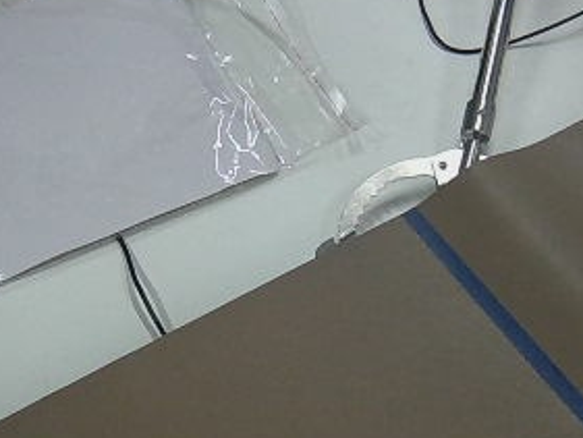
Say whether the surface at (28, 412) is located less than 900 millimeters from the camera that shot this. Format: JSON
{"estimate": true}
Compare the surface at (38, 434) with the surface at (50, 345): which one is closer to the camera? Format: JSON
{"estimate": "surface at (38, 434)"}
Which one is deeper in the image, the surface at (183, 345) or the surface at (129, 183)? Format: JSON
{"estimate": "surface at (129, 183)"}
